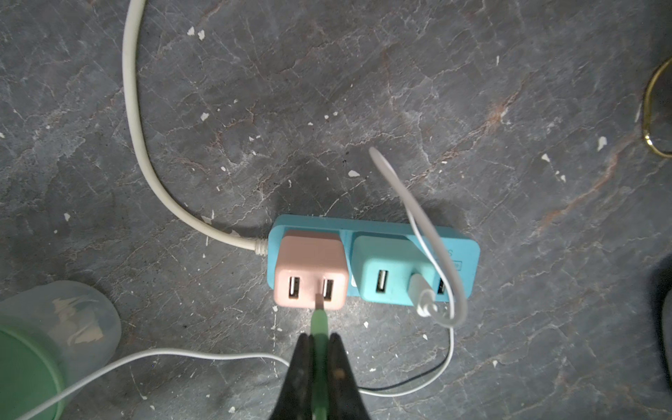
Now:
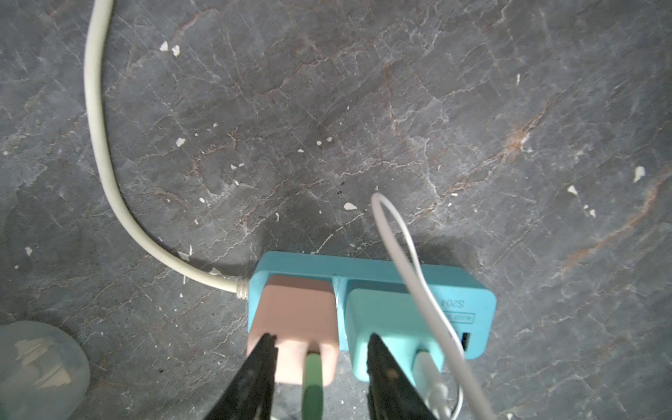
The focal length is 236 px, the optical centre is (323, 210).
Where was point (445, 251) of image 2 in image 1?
[436, 213]
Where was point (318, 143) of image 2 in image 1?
[326, 117]
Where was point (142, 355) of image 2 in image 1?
[168, 312]
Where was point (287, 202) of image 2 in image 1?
[298, 170]
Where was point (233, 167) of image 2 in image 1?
[251, 139]
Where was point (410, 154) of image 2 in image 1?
[405, 127]
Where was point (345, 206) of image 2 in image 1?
[350, 173]
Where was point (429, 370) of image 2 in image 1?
[423, 287]
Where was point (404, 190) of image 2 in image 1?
[400, 159]
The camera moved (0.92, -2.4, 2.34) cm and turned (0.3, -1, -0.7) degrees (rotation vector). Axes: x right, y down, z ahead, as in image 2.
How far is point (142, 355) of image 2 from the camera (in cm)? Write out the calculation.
Match in image 1: (168, 312)
Lens distortion: small, but non-square pixels can throw off triangulation
Estimated depth ≈ 18.7 cm
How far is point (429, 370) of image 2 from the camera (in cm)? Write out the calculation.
Match in image 1: (423, 287)
Lens distortion: small, but non-square pixels can throw off triangulation
Estimated depth ≈ 10.0 cm
